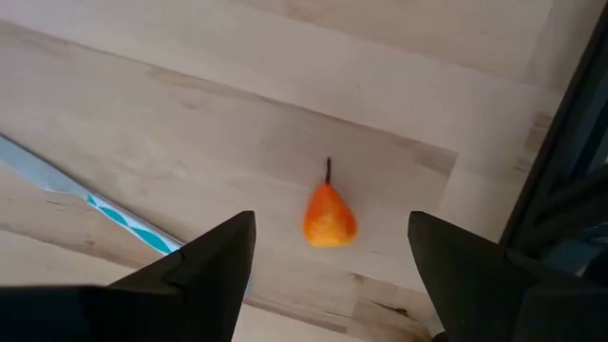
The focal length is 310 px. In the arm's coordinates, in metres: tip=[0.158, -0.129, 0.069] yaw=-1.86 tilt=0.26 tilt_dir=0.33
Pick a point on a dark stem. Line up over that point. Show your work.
Dark stem: at (329, 171)
Spot straight below the gripper: (344, 187)
Offset right in the image ≈ -0.009 m
Offset up in the image ≈ 0.010 m
Image right, in the arm's axes = (cos(yaw), sin(yaw)) = (cos(-1.86), sin(-1.86)) = (-0.285, -0.958)
Image up, in the arm's axes = (-sin(yaw), cos(yaw)) = (0.958, -0.285)
Move = offset right * image right + offset up * image up = -0.009 * (-0.285, -0.958) + 0.010 * (0.958, -0.285) = (0.012, 0.006) m
Goal = tip + move = (0.158, -0.129) + (0.012, 0.006) = (0.170, -0.123) m
Distance to move = sqrt(0.012^2 + 0.006^2) = 0.013 m
Lined up before moving (within 0.02 m)? 0.013 < 0.02, so yes
